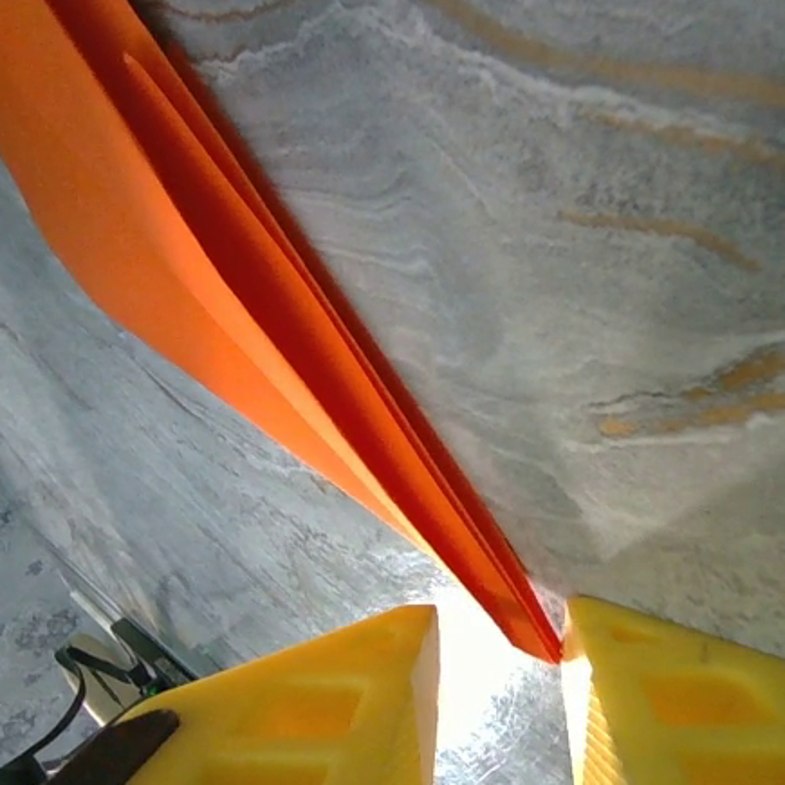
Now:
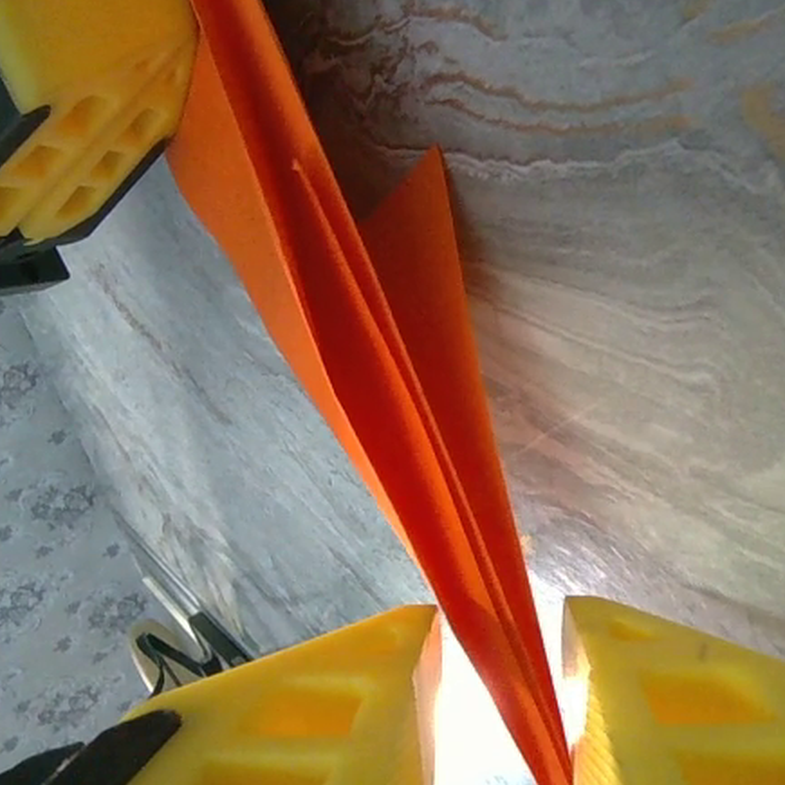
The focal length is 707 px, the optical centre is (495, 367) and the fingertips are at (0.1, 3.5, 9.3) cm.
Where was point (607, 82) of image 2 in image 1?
out of view
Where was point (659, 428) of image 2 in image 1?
[403, 330]
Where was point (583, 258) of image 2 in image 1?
[301, 156]
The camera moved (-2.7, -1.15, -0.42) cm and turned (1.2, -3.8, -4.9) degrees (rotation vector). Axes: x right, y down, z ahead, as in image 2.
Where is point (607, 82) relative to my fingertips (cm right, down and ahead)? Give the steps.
Match in image 1: out of view, so can't triangulate
Estimated depth ≈ 7.8 cm
Right of the camera = (x - centre x) × depth / focal length = (607 - 495) × 7.8 / 707 = 1.2 cm
Down from the camera = (y - centre y) × depth / focal length = (82 - 367) × 7.8 / 707 = -3.1 cm
Offset = (right, down, depth) - fingertips = (1.2, -3.1, 7.8) - (0.1, 3.5, 9.3) = (1.1, -6.6, -1.5) cm
If I closed now, would that point be between the fingertips? no
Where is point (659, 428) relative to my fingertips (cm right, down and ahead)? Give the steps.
Match in image 1: (403, 330)
Lens distortion: small
Without the rotation = (403, 330) rotated by (-1.2, 3.8, 4.9) degrees = (453, 339)
Shift in x = 453 - 659 = -206 px
Pixels from centre = 453 - 495 = -42 px
Depth = (focal length × move right - pixels from centre × move ahead) / shift = (707 × (-2.7) - (-42) × (-0.42)) / (-206) = (-1908.9 - 17.64) / (-206) = -1926.54 / (-206) = 9.4 cm
Right of the camera = (x - centre x) × depth / focal length = (659 - 495) × 9.4 / 707 = 2.2 cm
Down from the camera = (y - centre y) × depth / focal length = (428 - 367) × 9.4 / 707 = 0.8 cm
Offset = (right, down, depth) - fingertips = (2.2, 0.8, 9.4) - (0.1, 3.5, 9.3) = (2.1, -2.7, 0.1) cm
If I closed now, would that point be between the fingertips? no
